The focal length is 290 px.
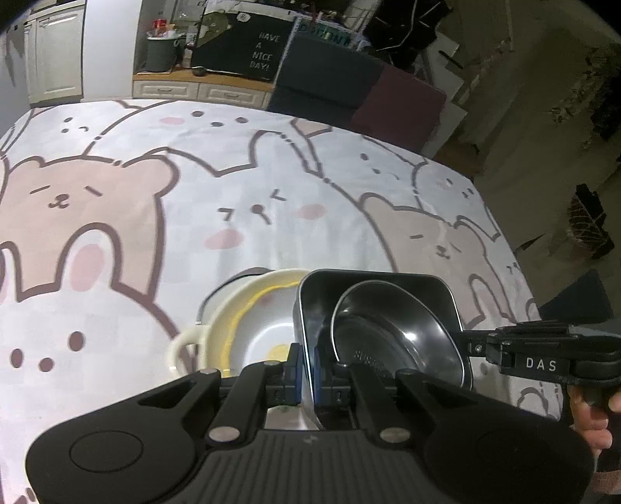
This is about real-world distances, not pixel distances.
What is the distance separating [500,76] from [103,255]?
129.81 inches

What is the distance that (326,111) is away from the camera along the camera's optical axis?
1.110 m

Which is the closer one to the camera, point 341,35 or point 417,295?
point 417,295

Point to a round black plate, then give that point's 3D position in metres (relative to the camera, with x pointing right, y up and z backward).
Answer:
[392, 333], at (0.060, -0.036, -0.200)

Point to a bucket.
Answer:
(161, 52)

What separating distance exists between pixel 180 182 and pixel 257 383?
36.1 cm

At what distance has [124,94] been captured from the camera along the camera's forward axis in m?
1.447

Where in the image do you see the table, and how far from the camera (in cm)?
(193, 174), 37.7 cm

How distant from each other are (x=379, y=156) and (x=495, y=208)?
2.591 metres

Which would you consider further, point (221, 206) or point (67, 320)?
point (221, 206)

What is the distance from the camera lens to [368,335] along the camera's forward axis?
19.0 cm

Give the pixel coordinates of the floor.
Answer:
[543, 154]

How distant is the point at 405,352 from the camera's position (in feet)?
0.646

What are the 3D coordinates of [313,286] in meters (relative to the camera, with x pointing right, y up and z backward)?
(0.003, -0.002, -0.180)

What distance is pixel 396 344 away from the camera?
0.648 feet

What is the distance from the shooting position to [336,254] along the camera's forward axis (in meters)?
0.391

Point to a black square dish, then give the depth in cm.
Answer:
(446, 298), 21.3 cm

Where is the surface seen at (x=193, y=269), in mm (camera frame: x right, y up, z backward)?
(-129, 15, -306)

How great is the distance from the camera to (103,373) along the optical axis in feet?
0.706

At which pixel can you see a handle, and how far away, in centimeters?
[176, 352], 19.4 centimeters

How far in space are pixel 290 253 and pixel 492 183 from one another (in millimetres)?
3042

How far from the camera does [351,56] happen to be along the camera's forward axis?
2.848 feet

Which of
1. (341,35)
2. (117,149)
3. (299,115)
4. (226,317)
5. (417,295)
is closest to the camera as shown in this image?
(417,295)
